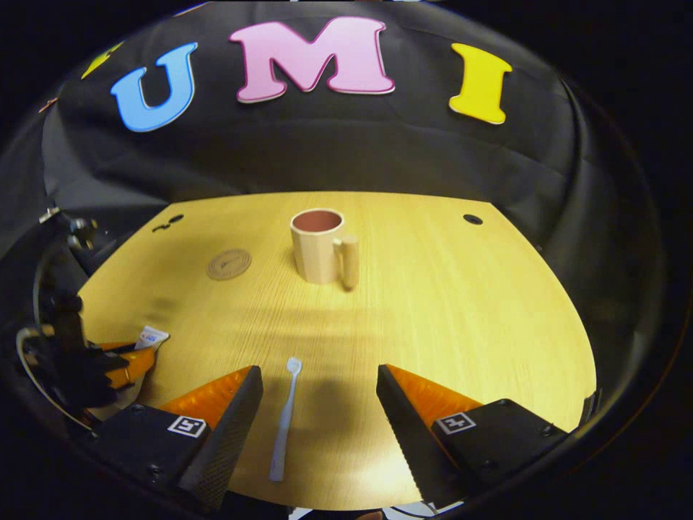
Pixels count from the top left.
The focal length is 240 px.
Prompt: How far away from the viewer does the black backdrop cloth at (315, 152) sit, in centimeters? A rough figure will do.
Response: Its depth is about 53 centimeters.

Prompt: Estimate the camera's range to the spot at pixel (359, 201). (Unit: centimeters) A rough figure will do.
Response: About 59 centimeters.

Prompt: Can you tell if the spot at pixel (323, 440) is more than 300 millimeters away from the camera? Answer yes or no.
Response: No.

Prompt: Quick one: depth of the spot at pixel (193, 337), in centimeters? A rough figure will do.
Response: 25 centimeters, roughly.

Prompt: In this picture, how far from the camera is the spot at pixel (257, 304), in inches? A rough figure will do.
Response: Roughly 12 inches.

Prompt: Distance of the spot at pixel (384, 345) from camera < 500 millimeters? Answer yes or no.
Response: Yes.

